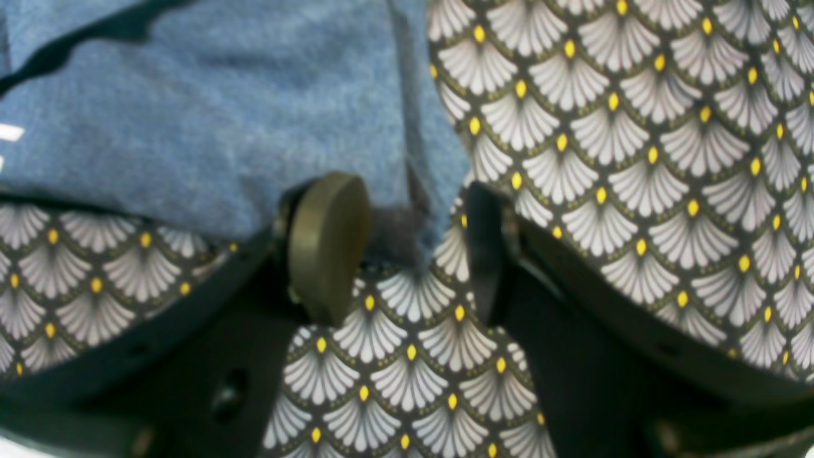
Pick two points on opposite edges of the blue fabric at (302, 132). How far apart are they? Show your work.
Actual size ≈ 16.3 cm
Opposite edges: (25, 132), (453, 132)
Size in the image = 453 - 25 = 428 px
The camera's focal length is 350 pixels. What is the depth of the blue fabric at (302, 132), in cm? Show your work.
Distance = focal length · actual size / size in the image = 350 · 16.3 / 428 = 13.3 cm
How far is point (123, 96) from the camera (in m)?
0.132
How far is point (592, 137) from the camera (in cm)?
14.9
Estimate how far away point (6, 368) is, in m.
0.145
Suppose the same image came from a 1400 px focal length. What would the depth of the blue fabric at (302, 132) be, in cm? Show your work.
Distance = focal length · actual size / size in the image = 1400 · 16.3 / 428 = 53.3 cm
